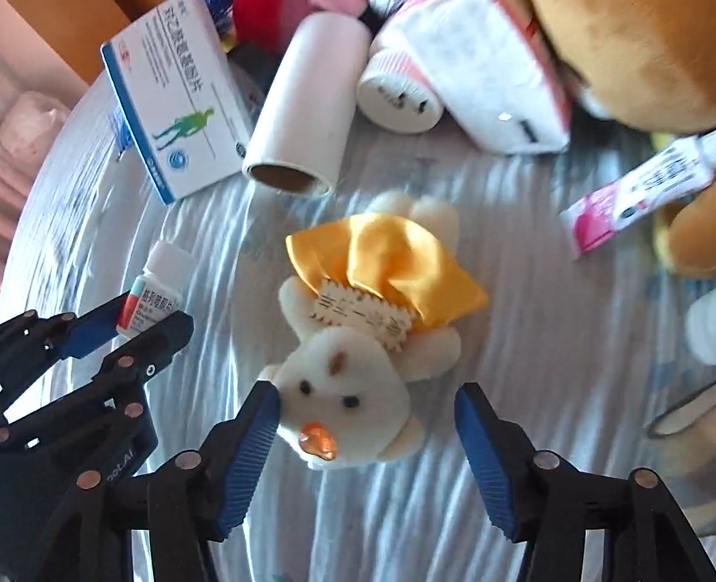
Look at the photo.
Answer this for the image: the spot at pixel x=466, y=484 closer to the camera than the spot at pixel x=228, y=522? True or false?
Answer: false
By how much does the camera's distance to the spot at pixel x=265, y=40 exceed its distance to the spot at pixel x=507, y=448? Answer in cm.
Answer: about 9.5 cm
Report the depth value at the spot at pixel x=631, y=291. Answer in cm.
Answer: about 12.6 cm
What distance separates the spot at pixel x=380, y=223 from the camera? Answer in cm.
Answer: about 12.3 cm
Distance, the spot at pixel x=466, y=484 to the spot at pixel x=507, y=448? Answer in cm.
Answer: about 5.8 cm
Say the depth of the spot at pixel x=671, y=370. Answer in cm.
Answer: about 11.0 cm
